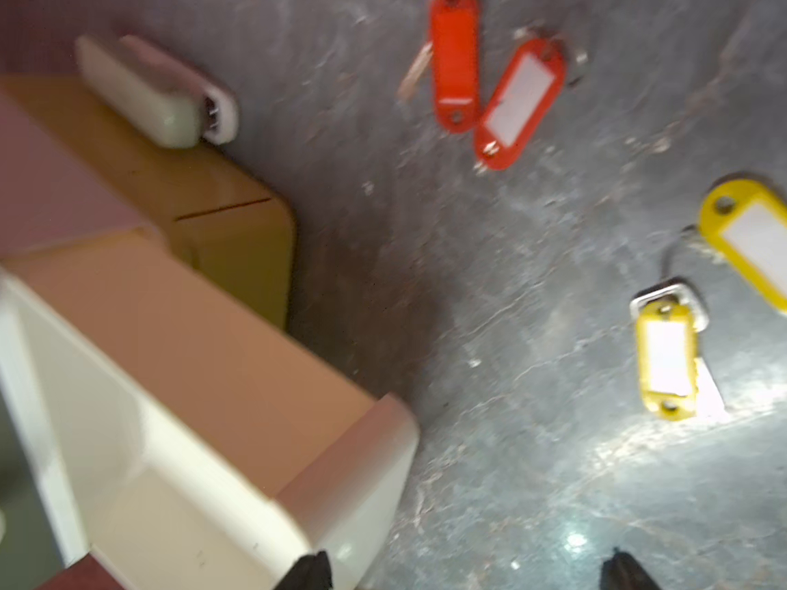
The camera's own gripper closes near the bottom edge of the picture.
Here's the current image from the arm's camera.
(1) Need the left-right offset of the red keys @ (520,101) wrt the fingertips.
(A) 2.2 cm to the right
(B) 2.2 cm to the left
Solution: (A)
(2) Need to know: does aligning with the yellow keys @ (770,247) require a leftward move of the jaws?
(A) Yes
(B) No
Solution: (B)
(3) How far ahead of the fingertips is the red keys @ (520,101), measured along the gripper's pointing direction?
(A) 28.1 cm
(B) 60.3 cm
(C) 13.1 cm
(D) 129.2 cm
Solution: (C)
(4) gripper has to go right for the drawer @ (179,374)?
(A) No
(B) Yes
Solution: (A)
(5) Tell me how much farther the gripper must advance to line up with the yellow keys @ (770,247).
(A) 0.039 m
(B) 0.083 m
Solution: (B)
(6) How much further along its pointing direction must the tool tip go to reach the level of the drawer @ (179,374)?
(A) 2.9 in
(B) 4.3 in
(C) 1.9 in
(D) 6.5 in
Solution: (A)
